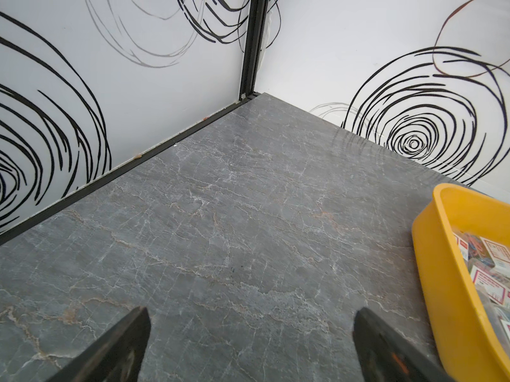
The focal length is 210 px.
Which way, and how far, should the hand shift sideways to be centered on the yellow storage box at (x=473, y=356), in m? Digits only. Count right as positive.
0.181

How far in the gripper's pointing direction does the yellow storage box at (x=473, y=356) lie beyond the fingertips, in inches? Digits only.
1.4

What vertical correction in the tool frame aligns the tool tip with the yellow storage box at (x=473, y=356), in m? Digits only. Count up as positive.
-0.101

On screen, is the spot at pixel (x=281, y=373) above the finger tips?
no

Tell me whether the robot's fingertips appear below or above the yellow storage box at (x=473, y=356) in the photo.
above

